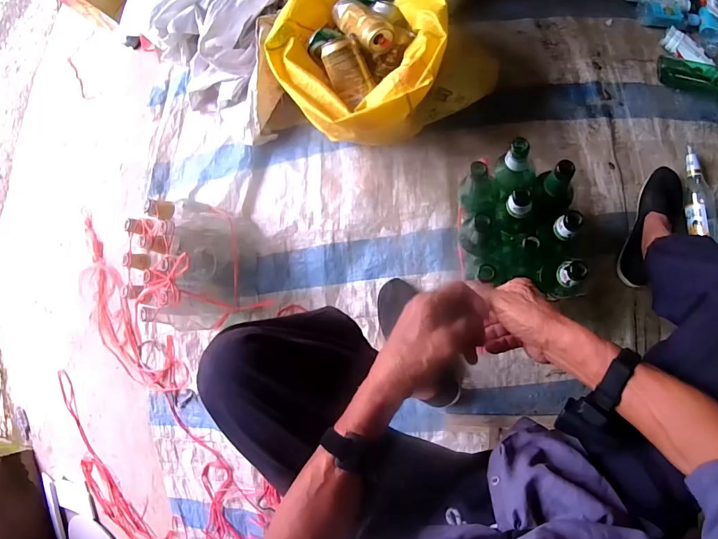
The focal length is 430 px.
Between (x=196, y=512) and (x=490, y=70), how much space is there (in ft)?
4.177

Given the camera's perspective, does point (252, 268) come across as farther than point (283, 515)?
Yes

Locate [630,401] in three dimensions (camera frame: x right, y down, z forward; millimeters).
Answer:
(245, 119, 321)

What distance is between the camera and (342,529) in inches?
14.01

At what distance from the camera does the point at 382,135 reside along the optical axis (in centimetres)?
69.7

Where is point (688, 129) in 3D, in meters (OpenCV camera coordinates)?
(0.687, -0.329, 0.692)

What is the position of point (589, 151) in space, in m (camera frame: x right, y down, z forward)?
(0.454, -0.251, 0.756)

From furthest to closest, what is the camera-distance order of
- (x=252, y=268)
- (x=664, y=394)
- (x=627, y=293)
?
(x=252, y=268) > (x=627, y=293) > (x=664, y=394)

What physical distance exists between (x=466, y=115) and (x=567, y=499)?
2.454 ft

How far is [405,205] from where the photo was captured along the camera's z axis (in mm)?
857

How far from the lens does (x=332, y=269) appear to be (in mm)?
891

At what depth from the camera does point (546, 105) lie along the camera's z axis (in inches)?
31.11

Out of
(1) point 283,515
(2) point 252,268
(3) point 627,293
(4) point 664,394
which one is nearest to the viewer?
(4) point 664,394

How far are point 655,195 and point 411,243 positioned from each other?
1.625 ft

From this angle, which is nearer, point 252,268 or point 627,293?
point 627,293

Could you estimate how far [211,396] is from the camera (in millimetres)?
419

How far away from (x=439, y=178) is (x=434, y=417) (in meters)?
0.472

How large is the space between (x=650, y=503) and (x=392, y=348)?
1.070 feet

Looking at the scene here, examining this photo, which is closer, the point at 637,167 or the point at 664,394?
the point at 664,394

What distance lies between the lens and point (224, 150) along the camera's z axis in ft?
3.354

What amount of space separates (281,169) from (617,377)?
0.826 m

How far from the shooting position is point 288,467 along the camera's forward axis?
397 millimetres

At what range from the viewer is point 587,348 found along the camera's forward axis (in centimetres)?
35.9
